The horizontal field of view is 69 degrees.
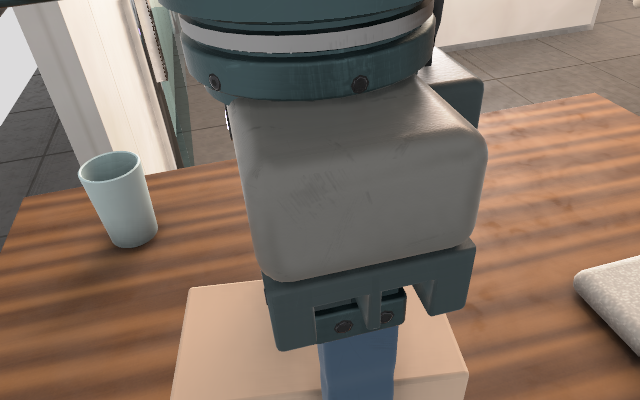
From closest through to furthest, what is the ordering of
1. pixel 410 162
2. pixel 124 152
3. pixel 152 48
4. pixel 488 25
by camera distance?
pixel 410 162 → pixel 124 152 → pixel 152 48 → pixel 488 25

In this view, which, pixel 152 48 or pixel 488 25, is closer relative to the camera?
pixel 152 48

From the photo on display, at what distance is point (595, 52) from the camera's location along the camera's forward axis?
2.88m

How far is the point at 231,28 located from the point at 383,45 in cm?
3.2

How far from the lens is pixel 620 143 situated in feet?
2.03

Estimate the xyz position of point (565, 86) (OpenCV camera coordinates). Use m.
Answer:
(1.323, -0.612, 2.509)

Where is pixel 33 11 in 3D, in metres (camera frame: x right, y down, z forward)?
(-0.468, -0.308, 0.761)

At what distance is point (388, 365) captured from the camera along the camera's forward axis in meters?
0.14

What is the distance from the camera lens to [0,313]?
17.27 inches

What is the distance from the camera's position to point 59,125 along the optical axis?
247.0 centimetres

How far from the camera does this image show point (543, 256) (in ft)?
1.51

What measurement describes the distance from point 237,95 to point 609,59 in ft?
10.81

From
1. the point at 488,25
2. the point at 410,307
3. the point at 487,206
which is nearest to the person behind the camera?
the point at 410,307

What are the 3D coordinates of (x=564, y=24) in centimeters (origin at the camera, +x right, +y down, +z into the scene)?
(163.2, -117.1, 310.8)

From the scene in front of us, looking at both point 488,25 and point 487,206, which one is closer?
point 487,206

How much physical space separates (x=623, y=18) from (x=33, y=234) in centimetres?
403.3

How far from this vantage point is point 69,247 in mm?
510

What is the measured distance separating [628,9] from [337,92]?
439.4 centimetres

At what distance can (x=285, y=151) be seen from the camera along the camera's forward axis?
83 millimetres

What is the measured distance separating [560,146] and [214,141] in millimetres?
1826

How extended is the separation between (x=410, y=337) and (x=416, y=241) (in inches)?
4.01

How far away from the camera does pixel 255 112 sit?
0.319ft

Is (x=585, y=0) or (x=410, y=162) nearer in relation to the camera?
(x=410, y=162)
